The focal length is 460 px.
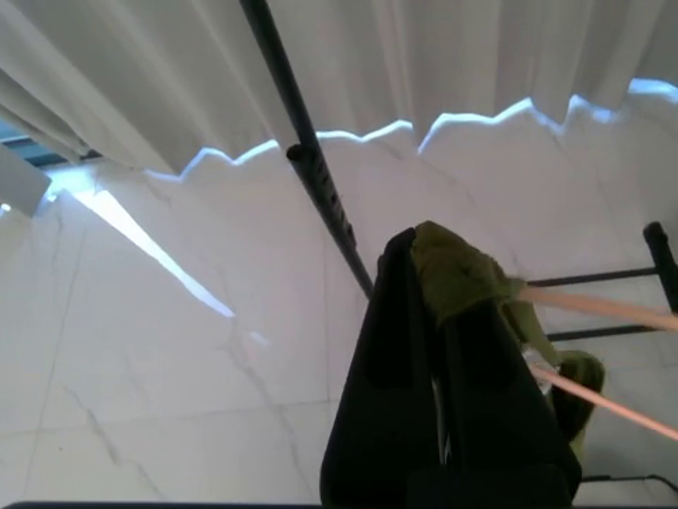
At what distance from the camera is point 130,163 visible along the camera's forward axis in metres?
1.601

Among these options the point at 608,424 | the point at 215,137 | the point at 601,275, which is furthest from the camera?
the point at 215,137

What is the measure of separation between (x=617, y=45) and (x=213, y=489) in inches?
60.02

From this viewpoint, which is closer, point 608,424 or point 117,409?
point 608,424

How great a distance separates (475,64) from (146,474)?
1374 mm

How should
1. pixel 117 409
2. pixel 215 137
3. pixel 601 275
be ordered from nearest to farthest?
pixel 601 275 < pixel 117 409 < pixel 215 137

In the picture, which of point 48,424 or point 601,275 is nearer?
point 601,275

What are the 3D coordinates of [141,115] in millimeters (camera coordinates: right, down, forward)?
(-564, -403, 1382)

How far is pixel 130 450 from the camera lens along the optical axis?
1224 mm

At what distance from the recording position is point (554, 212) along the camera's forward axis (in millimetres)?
1236

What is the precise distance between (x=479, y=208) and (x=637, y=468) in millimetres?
744

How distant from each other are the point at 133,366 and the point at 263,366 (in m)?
0.384

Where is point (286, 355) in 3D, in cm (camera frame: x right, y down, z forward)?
(-13.6, 27.2, 124.5)

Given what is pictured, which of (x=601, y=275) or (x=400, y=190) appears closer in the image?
(x=601, y=275)

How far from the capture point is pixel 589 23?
1.087 m

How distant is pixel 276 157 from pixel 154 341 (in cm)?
67.2

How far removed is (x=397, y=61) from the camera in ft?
3.949

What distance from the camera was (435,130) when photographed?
4.719 ft

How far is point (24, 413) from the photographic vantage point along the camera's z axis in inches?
52.90

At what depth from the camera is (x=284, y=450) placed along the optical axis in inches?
44.67

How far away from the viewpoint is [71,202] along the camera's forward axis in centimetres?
164.0

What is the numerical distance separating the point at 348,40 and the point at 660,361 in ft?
3.606

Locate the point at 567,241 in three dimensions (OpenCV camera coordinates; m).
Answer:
(0.624, -0.036, 1.195)
